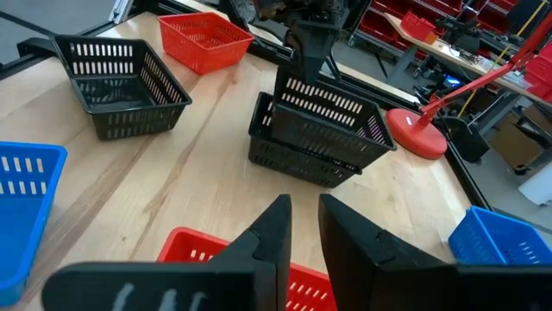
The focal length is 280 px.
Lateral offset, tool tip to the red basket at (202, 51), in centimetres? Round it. Looks like 13 cm to the left.
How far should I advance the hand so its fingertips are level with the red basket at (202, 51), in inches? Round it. Estimated 15 in.
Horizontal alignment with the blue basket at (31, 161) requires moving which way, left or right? Left!
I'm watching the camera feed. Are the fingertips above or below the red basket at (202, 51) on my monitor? In the shot, the fingertips are below the red basket at (202, 51).
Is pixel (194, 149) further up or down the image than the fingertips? In the image, pixel (194, 149) appears further up.
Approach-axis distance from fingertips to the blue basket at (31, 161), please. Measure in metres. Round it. 0.11 m from the fingertips.
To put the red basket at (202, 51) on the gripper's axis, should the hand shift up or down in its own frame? For pointing at the red basket at (202, 51), the required vertical shift in the gripper frame is up.
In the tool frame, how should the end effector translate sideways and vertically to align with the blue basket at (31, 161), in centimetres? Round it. You'd move 20 cm to the left and 2 cm down.
